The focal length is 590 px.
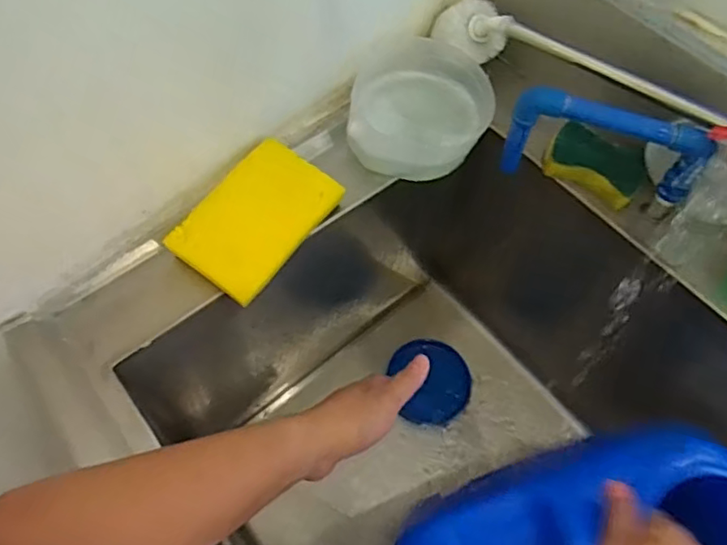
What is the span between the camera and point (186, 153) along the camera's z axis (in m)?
0.54

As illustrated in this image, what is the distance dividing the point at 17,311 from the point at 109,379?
0.10 m

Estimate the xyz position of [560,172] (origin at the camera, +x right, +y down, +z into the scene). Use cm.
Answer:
(21.0, -10.8, 62.3)

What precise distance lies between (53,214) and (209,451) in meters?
0.23

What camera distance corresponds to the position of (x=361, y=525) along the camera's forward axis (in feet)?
2.80

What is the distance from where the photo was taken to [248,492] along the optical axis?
1.313ft

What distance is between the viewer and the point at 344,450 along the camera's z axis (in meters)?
0.45

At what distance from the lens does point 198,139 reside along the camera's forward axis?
1.764 ft

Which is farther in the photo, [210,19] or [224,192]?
[224,192]

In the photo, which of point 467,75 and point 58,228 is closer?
point 58,228

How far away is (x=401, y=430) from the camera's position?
864 mm

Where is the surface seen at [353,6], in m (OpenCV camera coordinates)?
(-0.010, -0.265, 0.568)

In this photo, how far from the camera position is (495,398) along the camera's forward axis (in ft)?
3.09

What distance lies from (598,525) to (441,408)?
1.299 feet

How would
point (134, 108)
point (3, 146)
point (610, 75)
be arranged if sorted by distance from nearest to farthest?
point (3, 146), point (134, 108), point (610, 75)

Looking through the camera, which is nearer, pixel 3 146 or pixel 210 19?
pixel 3 146

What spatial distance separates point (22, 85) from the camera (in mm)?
379

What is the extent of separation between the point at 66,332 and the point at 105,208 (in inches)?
4.40

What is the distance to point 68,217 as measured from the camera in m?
0.49

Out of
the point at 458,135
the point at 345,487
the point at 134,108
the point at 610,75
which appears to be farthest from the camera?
the point at 345,487

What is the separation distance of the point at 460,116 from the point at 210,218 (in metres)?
0.28

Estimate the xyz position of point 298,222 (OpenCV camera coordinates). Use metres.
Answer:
(-0.062, -0.048, 0.556)

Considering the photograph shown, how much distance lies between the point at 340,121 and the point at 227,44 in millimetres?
174
